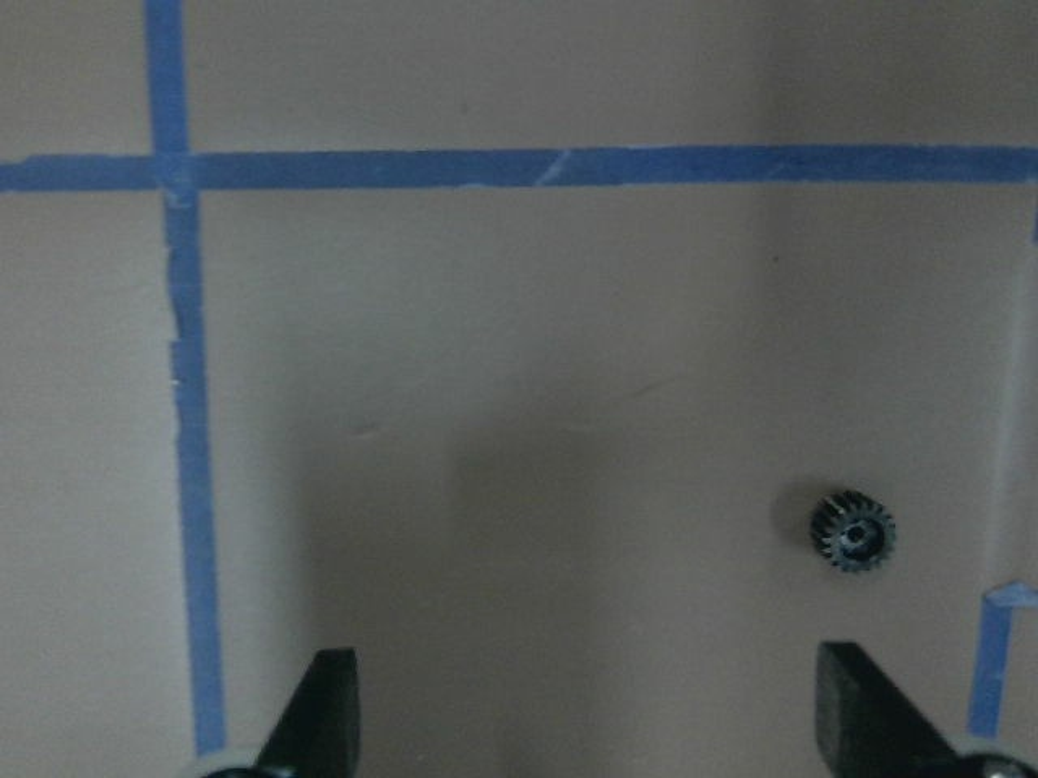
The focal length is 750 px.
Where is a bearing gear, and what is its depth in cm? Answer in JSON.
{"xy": [852, 527], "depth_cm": 21.8}
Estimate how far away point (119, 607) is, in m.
0.227
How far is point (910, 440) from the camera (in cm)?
21.9
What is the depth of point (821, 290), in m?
0.211
